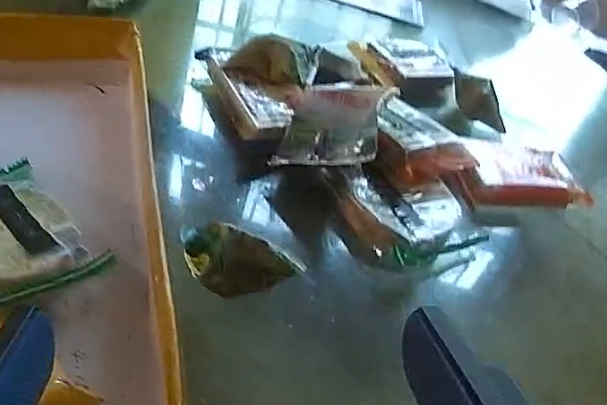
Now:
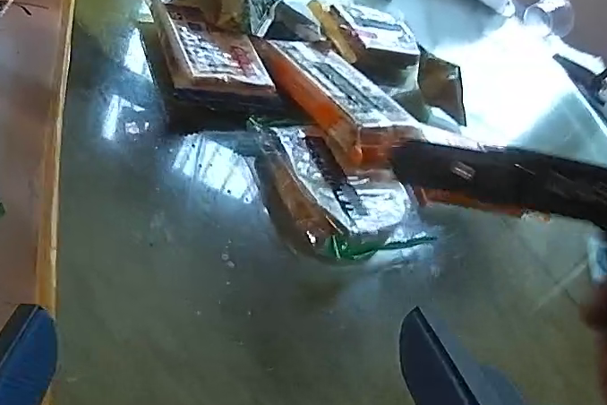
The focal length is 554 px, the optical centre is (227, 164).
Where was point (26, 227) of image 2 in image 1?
[136, 272]
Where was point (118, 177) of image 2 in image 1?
[207, 222]
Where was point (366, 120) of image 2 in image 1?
[412, 143]
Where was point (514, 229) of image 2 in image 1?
[561, 219]
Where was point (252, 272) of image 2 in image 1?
[331, 290]
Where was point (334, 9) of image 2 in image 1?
[371, 46]
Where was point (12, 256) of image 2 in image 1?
[126, 297]
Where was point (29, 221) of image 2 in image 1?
[138, 268]
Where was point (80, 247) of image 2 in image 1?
[179, 287]
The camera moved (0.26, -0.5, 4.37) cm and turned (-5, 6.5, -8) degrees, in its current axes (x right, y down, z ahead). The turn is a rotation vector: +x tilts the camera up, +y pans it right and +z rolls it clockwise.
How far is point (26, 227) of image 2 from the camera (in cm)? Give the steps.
Same point in image 1: (136, 272)
Lens distortion: too large to triangulate
Depth: about 22.0 cm
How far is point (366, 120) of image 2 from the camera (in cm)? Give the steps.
Same point in image 1: (412, 143)
Lens distortion: too large to triangulate
Depth: about 30.1 cm
